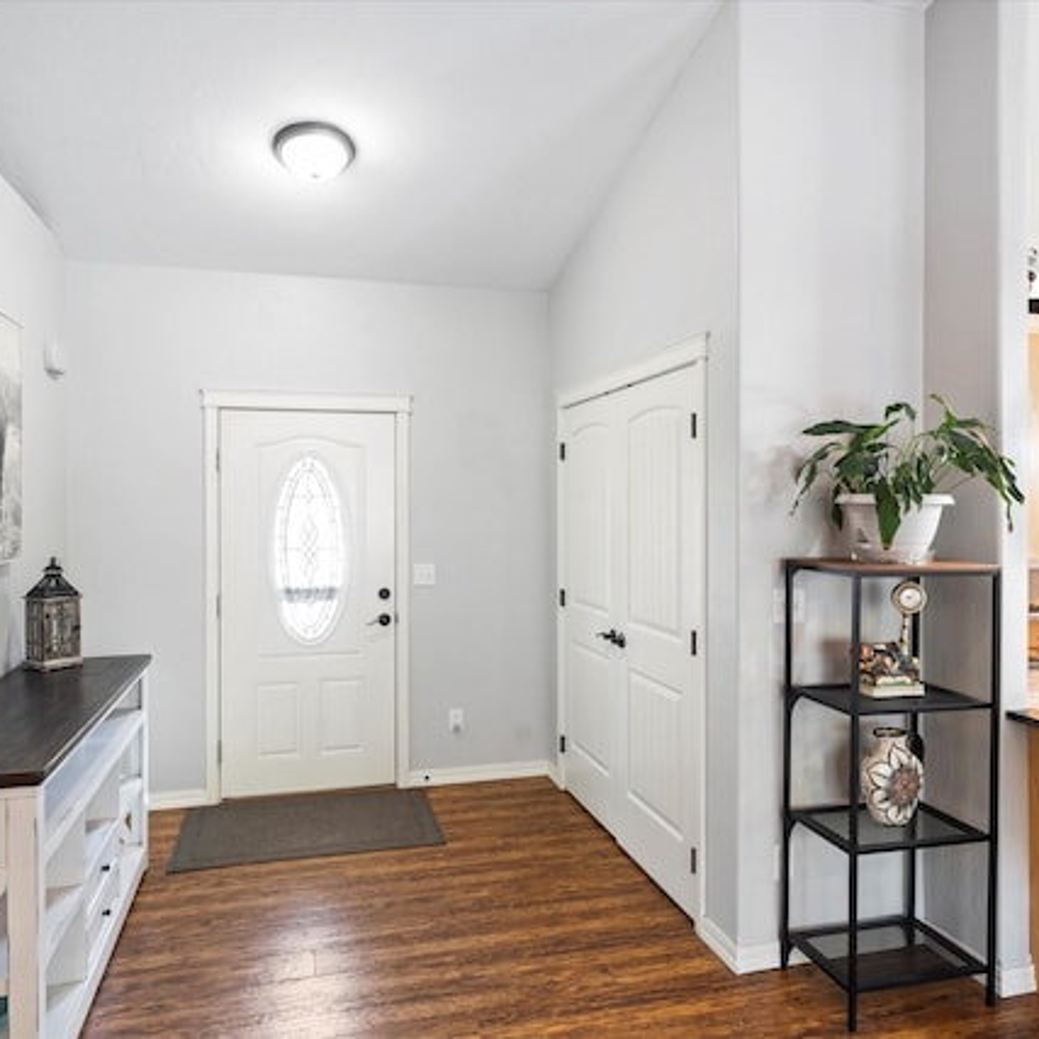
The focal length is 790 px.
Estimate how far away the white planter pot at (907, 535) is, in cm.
242.8
